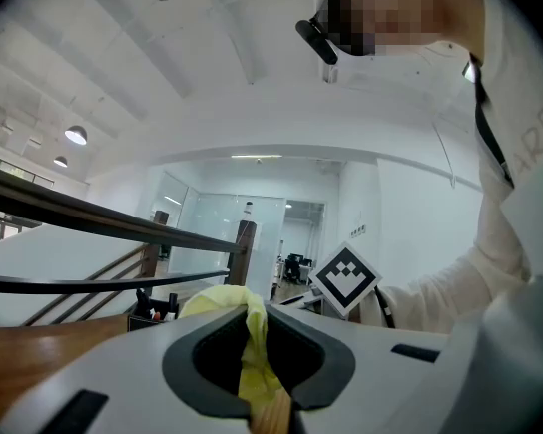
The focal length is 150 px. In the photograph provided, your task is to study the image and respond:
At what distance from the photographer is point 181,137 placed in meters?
1.96

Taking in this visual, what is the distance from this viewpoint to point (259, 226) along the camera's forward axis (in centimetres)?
339.1

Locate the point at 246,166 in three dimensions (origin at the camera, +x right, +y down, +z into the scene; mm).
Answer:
(-643, -1323, 3773)

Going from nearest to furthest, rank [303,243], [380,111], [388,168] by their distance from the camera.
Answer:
[388,168]
[380,111]
[303,243]

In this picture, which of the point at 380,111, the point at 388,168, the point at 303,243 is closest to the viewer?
the point at 388,168

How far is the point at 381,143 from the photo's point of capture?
53.65 inches

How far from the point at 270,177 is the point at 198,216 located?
83.71 inches

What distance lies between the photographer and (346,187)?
2603 millimetres

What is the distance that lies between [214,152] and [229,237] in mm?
2123

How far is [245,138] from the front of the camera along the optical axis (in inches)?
65.89

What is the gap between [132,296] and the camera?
1407 mm

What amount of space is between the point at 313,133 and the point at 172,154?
195.3 cm

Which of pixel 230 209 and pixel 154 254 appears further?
pixel 230 209

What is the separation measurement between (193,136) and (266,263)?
2755 mm

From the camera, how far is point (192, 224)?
3.69 meters

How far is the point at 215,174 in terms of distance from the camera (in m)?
3.89

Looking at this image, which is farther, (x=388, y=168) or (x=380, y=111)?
(x=380, y=111)

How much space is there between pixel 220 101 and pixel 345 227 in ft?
9.37

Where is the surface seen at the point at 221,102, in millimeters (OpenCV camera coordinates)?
(-749, -1813, 1988)

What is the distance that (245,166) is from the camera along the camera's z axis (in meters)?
3.77

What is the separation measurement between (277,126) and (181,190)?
3.00 m

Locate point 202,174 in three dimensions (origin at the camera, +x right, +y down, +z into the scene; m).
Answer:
(-1.873, -1.202, 3.815)

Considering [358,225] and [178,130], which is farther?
[178,130]
